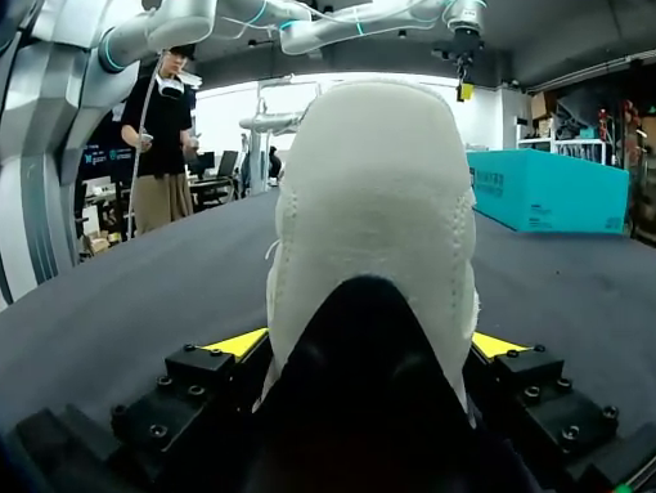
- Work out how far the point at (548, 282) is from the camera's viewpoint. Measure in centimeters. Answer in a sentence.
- The point at (548, 282) has a depth from the camera of 19 cm.
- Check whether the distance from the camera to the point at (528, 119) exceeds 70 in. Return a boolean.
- true
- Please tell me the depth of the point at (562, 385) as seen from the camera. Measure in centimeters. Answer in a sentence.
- The point at (562, 385) has a depth from the camera of 5 cm.
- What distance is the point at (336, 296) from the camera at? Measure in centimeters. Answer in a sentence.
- The point at (336, 296) appears at a camera distance of 7 cm.
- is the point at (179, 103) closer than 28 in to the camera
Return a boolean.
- false
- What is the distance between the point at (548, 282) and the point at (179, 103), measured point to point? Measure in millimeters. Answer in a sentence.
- The vector from the point at (548, 282) to the point at (179, 103) has a length of 1759 mm.
